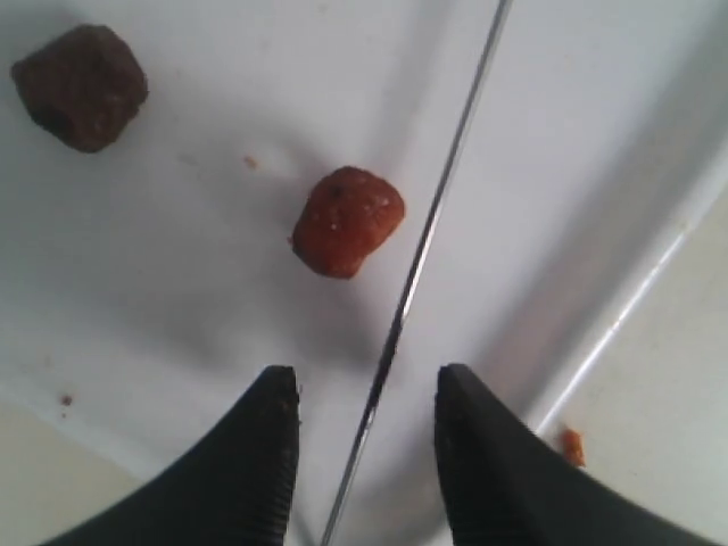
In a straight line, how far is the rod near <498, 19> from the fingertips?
Around 9.1 centimetres to the rod near <498, 19>.

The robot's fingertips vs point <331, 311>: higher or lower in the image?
In the image, the robot's fingertips appear lower than point <331, 311>.

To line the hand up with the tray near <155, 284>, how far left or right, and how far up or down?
Roughly 5.1 centimetres to the left and 1.9 centimetres up.

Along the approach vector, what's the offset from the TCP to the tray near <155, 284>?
2.3 centimetres from the fingertips.

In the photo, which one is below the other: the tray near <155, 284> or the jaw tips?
The jaw tips appear below the tray near <155, 284> in the photo.

